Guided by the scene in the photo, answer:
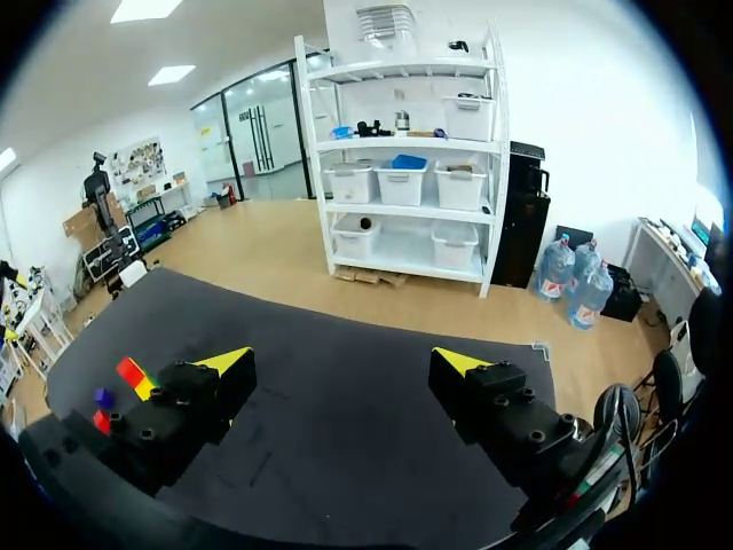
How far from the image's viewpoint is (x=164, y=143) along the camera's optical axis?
2955 mm

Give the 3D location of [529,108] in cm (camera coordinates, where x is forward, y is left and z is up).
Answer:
(102.9, -122.4, 107.5)

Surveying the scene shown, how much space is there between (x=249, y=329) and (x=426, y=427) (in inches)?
14.02

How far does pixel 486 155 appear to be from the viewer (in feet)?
4.475

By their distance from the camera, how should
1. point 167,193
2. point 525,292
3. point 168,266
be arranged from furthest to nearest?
point 167,193
point 168,266
point 525,292

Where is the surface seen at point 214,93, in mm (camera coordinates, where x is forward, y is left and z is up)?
(2955, 2387, 3056)

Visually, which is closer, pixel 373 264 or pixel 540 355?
pixel 540 355

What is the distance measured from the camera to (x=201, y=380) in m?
0.062

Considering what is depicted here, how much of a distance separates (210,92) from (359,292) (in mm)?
4379

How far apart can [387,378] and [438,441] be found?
12.3cm

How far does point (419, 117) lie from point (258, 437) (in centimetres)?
185.5

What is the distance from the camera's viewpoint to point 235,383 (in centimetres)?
7.9

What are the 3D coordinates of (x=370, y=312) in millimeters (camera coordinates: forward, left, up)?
(1499, -129, -290)

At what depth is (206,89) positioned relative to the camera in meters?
2.926

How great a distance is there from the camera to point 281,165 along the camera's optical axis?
11.824 feet

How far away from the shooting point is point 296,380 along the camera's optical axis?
332mm

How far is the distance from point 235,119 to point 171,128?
4.367 ft

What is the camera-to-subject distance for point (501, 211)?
1139 mm

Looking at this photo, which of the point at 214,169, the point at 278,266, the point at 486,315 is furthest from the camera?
the point at 214,169

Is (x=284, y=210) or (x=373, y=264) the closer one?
(x=373, y=264)

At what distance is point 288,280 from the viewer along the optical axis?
1.897m

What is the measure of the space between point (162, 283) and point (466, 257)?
1.574 m

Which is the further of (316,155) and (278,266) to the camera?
(278,266)
